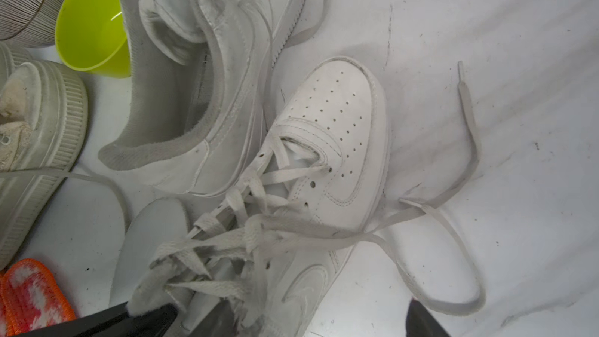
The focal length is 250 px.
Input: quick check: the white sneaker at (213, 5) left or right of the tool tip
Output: left
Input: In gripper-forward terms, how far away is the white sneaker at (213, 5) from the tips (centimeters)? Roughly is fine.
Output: 12cm
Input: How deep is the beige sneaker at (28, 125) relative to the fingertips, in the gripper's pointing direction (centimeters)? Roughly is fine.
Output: 20cm
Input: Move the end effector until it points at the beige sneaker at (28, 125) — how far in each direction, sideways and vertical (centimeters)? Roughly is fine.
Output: 31cm to the left; 1cm up
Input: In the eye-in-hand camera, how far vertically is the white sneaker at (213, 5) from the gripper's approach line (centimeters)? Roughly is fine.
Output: 10cm up
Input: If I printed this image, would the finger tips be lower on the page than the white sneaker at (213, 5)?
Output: yes
